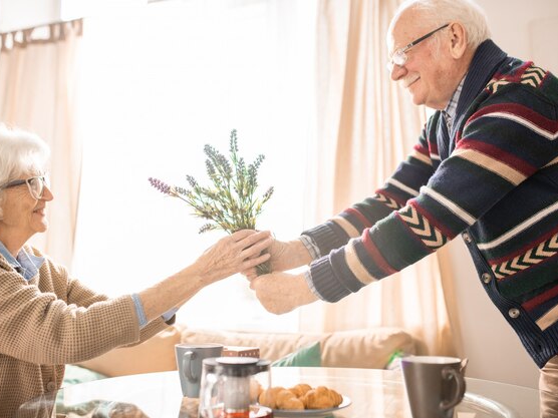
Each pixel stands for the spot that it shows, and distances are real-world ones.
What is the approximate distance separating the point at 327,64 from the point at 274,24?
0.50 m

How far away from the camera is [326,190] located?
3.27 meters

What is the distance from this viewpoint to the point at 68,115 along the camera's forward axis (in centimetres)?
406

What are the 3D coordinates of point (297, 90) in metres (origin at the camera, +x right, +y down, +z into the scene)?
(0.11, -0.72, 3.56)

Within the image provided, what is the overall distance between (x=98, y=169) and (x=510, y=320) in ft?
10.3

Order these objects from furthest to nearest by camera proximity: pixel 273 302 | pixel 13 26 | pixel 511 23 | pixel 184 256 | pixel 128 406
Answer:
pixel 13 26 → pixel 184 256 → pixel 511 23 → pixel 273 302 → pixel 128 406

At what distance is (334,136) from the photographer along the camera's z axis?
329cm

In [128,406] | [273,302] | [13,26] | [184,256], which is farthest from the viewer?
[13,26]

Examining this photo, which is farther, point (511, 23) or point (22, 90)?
point (22, 90)

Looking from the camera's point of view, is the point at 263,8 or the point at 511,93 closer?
the point at 511,93

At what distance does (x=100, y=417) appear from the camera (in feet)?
3.91

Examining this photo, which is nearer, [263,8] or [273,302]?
[273,302]

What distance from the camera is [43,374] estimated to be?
1642 millimetres

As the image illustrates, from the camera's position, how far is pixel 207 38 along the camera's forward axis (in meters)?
3.82

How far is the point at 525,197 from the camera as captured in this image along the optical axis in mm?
1356

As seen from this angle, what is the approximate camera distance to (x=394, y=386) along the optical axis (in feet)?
5.07

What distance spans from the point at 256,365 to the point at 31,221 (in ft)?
3.86

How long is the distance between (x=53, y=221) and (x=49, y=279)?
2.28 meters

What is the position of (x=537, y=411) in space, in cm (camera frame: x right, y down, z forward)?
(53, 42, 121)

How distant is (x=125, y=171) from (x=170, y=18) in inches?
42.5

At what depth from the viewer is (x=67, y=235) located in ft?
12.8

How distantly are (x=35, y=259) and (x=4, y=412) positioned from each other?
1.58ft

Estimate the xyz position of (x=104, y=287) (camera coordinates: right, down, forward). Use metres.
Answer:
(-1.14, 0.51, 3.80)
